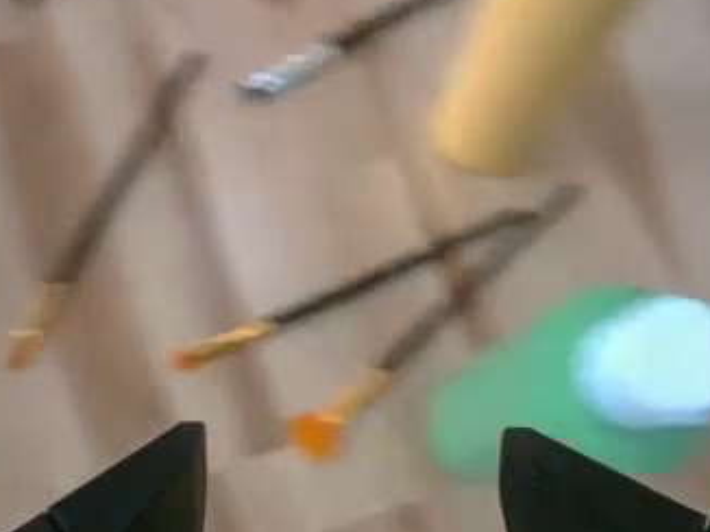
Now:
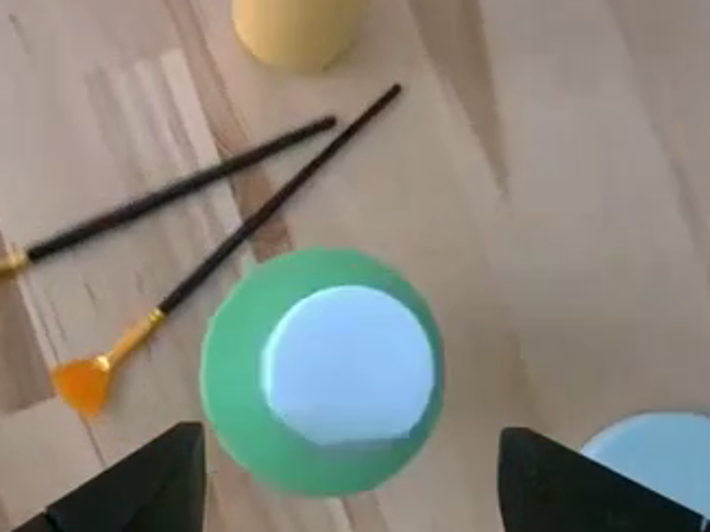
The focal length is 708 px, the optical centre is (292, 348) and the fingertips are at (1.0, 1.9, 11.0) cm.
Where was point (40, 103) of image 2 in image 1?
[279, 202]
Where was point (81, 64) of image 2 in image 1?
[310, 171]
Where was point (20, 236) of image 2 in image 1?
[265, 307]
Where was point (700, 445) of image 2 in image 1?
out of view
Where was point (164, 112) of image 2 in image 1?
[379, 208]
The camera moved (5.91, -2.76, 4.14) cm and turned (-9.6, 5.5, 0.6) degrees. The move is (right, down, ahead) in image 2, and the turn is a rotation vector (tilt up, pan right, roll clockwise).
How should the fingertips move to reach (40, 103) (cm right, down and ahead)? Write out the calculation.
In image 1: (279, 202)
Lens distortion: small
With the camera's turn undone = (279, 202) rotated by (9.6, -5.5, -0.6) degrees = (206, 72)
Parallax in x = 206 - 40 = 166 px
Pixels from centre = 206 - 292 = -86 px
Depth = (focal length × move right - pixels from centre × move ahead) / parallax = (708 × 5.91 - (-86) × 4.14) / 166 = (4184.28 - (-356.04)) / 166 = 4540.32 / 166 = 27.4 cm
Right of the camera = (x - centre x) × depth / focal length = (40 - 292) × 27.4 / 708 = -9.8 cm
Down from the camera = (y - centre y) × depth / focal length = (103 - 348) × 27.4 / 708 = -9.5 cm
From the fingertips = (right, down, depth) - fingertips = (-9.8, -9.5, 27.4) - (1.0, 1.9, 11.0) = (-10.8, -11.4, 16.4) cm
Between the fingers? no
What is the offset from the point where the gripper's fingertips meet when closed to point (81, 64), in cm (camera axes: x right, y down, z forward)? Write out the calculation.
In image 1: (310, 171)
Lens distortion: small
With the camera's turn undone = (310, 171) rotated by (9.6, -5.5, -0.6) degrees = (238, 38)
Parallax in x = 238 - 81 = 157 px
Pixels from centre = 238 - 292 = -54 px
Depth = (focal length × move right - pixels from centre × move ahead) / parallax = (708 × 5.91 - (-54) × 4.14) / 157 = (4184.28 - (-223.56)) / 157 = 4407.84 / 157 = 28.1 cm
Right of the camera = (x - centre x) × depth / focal length = (81 - 292) × 28.1 / 708 = -8.4 cm
Down from the camera = (y - centre y) × depth / focal length = (64 - 348) × 28.1 / 708 = -11.3 cm
From the fingertips = (right, down, depth) - fingertips = (-8.4, -11.3, 28.1) - (1.0, 1.9, 11.0) = (-9.4, -13.2, 17.1) cm
Between the fingers? no
